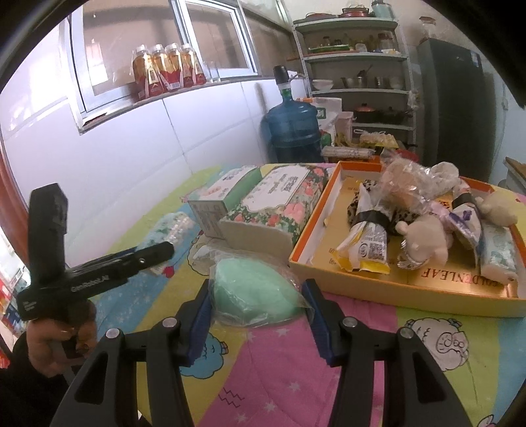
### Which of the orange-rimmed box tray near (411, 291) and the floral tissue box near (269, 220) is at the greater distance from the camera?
The floral tissue box

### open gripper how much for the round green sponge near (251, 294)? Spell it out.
Five centimetres

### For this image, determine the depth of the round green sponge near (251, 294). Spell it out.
Ten centimetres

